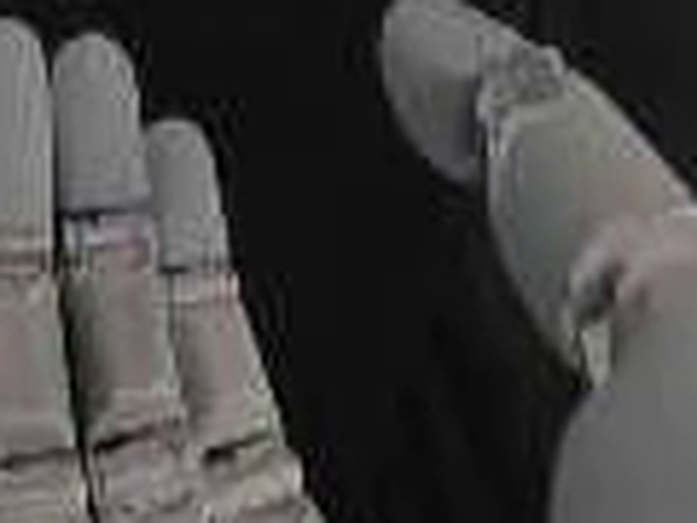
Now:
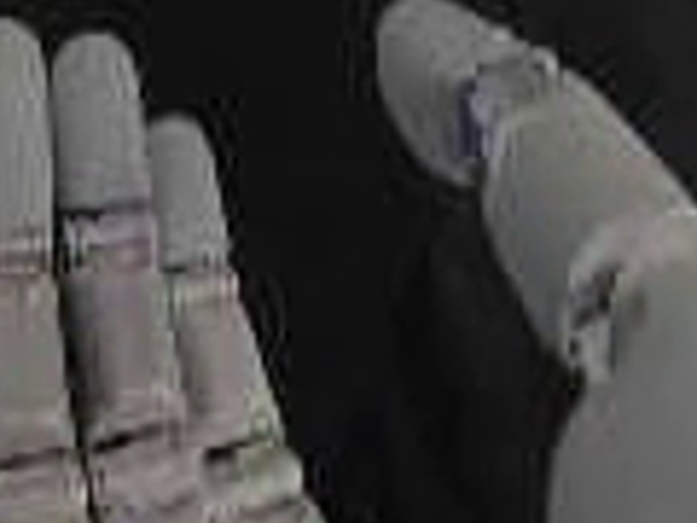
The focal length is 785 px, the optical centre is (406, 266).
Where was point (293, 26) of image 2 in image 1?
[324, 29]
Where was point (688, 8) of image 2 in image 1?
out of view
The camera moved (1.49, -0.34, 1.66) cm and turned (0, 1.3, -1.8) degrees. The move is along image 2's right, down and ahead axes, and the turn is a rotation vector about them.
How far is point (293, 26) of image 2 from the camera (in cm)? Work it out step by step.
Match in image 1: (324, 29)
Lens distortion: too large to triangulate
Estimated depth ≈ 68.4 cm
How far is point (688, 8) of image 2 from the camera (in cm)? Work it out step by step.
Match in image 1: out of view, so can't triangulate
Estimated depth ≈ 93.5 cm
